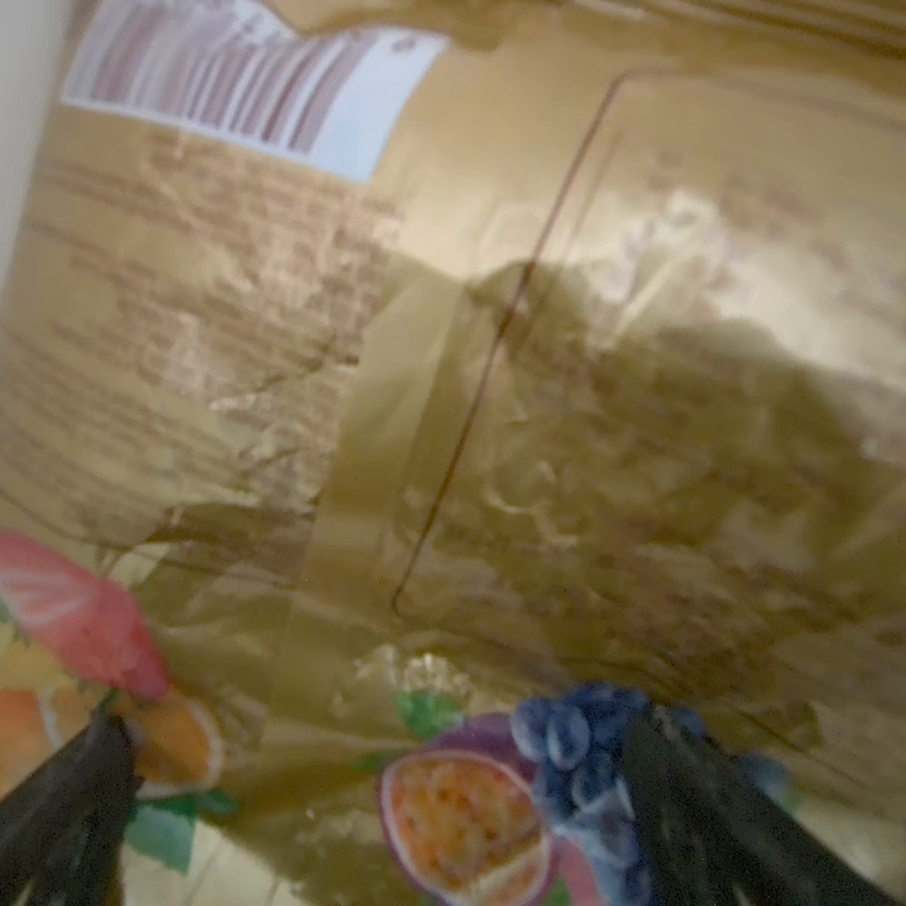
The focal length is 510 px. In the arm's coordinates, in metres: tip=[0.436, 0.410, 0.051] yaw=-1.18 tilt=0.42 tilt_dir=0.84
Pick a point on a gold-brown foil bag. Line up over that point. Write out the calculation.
Gold-brown foil bag: pixel (521, 353)
Going straight down, the gripper lands at: (377, 737)
Gap right in the picture ≈ 0.023 m
Gap up in the picture ≈ 0.063 m
Picture right, in the arm's axes = (cos(yaw), sin(yaw)) = (cos(-1.18), sin(-1.18)) = (0.381, -0.925)
Picture up, in the arm's axes = (-sin(yaw), cos(yaw)) = (0.925, 0.381)
Move = gap right × picture right + gap up × picture up = 0.023 × (0.381, -0.925) + 0.063 × (0.925, 0.381) = (0.067, 0.003) m
Target = tip + move = (0.436, 0.410) + (0.067, 0.003) = (0.503, 0.413) m
Length of the move = √(0.067² + 0.003²) = 0.067 m
Already lined up (within 0.02 m)? 0.067 ≥ 0.02, so no
